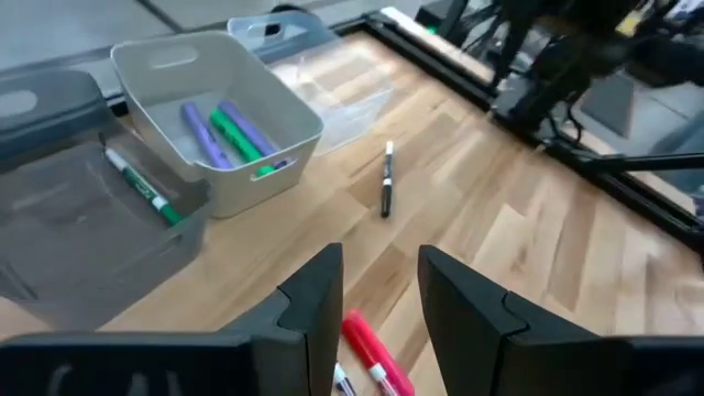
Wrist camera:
### Compared with pixel column 443, row 23, is the red marker seen at column 369, row 352 farther from the camera? Return JSON.
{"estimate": false}

### Which is at less depth: pixel column 317, row 285 or pixel column 162, row 308? Return JSON.
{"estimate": "pixel column 317, row 285"}

### How far is pixel column 487, row 263 from where the picture was taken? Give it in cm. Return JSON.
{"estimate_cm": 43.2}

### Looking at this photo, what's the depth of pixel column 73, row 87? Give it in cm. Return JSON.
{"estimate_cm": 32.0}

### Which of these is closer to the viewer: pixel column 678, row 289 or pixel column 441, row 289? Return JSON.
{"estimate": "pixel column 441, row 289"}

### Estimate the real-world distance between pixel column 441, row 289 and the red marker seen at column 369, row 352. Give it in cm. Return JSON.
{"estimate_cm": 25.0}

### If you stretched a string from pixel column 73, row 87 straight to pixel column 678, row 289, how long would it be? Give it in cm. Return JSON.
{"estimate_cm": 79.4}

